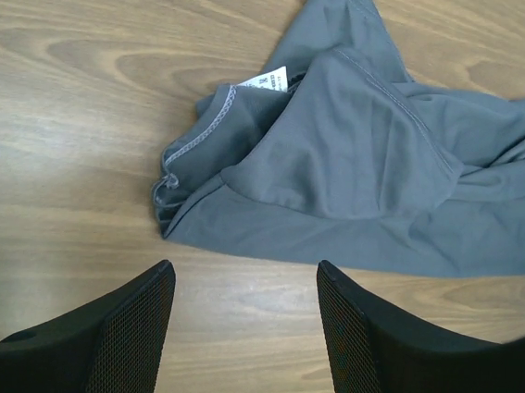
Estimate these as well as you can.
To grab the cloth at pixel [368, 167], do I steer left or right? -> right
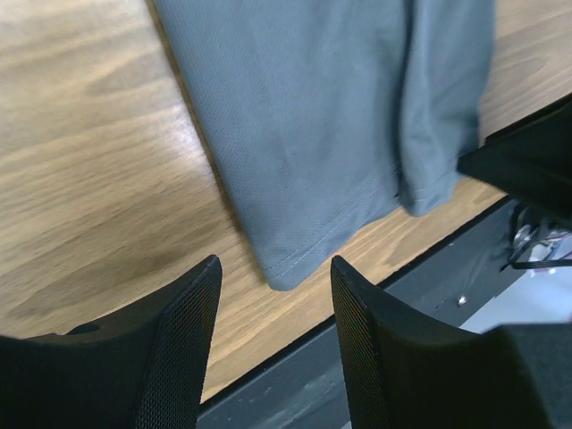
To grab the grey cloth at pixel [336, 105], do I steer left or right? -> right
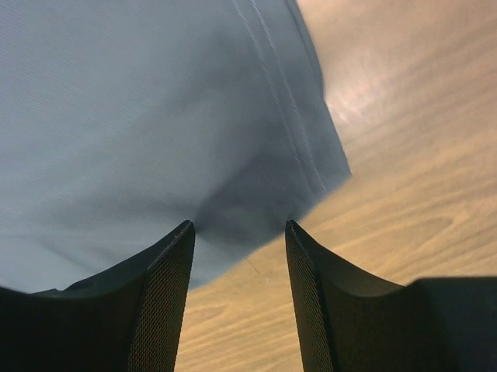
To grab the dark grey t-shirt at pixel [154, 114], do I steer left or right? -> left
